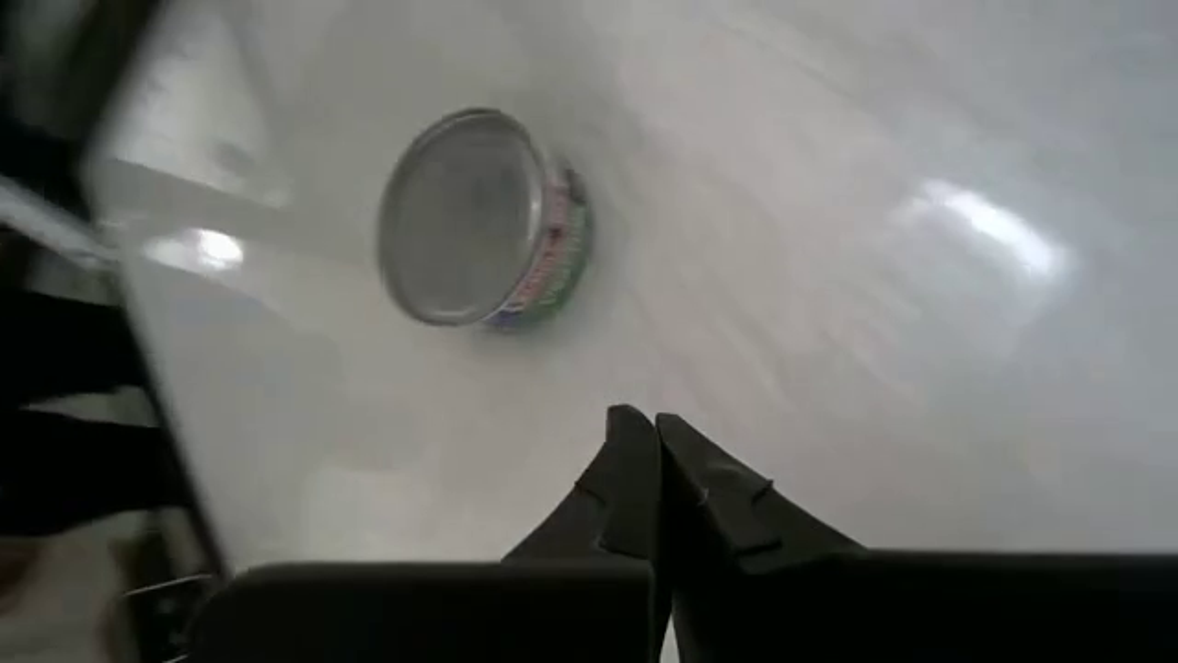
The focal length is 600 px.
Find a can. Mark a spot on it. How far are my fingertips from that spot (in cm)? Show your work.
Where the fingertips would meet: at (653, 435), depth ≈ 10.9 cm
Can: at (485, 205), depth ≈ 22.2 cm
Ahead = object depth - fingertip depth = 22.2 - 10.9 = 11.3 cm
Right of the fingertips ≈ -5.2 cm
Down from the fingertips ≈ -6.6 cm
Total distance = √(ahead² + right² + down²) = √(11.3² + (-5.2)² + (-6.6)²) = 14.1 cm
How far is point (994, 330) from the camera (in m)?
0.162
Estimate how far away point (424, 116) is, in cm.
29.3
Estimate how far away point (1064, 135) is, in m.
0.159
